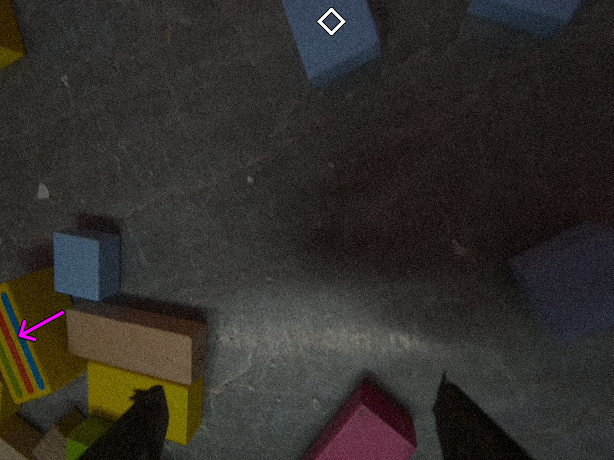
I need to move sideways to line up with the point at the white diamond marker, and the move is 1.1 cm right.
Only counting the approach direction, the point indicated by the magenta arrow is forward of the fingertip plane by 5.6 cm.
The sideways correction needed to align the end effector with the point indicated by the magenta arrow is 13.9 cm left.
